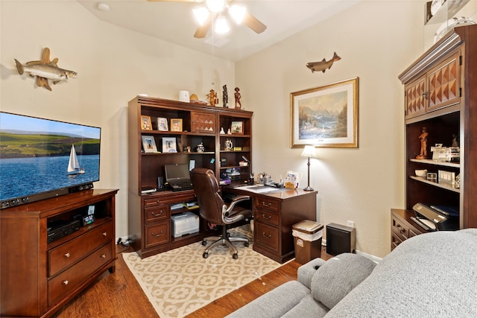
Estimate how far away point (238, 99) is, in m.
3.95
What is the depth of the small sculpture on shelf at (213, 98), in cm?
369.5
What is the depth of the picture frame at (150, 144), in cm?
309.8
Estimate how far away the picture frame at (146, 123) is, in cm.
301.6
